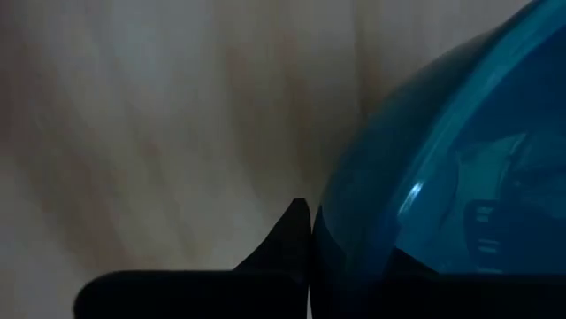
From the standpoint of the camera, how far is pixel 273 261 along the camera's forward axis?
0.197ft

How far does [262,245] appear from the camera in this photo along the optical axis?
0.07 metres

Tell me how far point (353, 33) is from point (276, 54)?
35 millimetres

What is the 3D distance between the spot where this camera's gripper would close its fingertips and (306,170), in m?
0.03

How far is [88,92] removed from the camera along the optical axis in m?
0.11

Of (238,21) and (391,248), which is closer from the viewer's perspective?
(391,248)

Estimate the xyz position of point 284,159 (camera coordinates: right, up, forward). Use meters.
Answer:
(0.001, 0.001, 0.132)

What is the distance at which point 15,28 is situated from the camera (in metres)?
0.10

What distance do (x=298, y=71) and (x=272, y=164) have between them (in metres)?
0.04

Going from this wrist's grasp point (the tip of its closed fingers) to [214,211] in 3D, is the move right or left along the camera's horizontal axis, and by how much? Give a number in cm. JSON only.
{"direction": "left", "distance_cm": 4.2}

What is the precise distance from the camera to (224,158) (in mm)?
127

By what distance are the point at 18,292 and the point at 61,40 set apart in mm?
108

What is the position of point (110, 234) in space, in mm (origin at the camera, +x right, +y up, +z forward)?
(-76, -32, 125)

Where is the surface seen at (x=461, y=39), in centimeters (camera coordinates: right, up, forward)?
(8.5, 5.7, 13.5)

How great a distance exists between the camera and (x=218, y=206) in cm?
13.2

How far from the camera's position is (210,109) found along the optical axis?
12.0cm

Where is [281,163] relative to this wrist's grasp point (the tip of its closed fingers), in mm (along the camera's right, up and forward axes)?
(-11, 17, 23)

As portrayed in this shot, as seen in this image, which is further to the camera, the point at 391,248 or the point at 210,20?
the point at 210,20

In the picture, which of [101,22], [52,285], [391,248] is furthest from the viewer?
[52,285]

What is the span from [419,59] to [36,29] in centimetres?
15.5

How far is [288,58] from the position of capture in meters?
0.12

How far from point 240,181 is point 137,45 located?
6.8cm

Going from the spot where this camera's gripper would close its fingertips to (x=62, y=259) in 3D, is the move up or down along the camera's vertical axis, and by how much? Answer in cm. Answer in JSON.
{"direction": "down", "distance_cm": 2.4}

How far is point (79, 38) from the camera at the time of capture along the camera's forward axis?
0.345 ft

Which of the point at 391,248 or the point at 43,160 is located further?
the point at 43,160

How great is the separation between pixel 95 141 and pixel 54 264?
0.193 ft

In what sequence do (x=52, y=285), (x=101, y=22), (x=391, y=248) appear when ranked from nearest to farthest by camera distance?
(x=391, y=248), (x=101, y=22), (x=52, y=285)
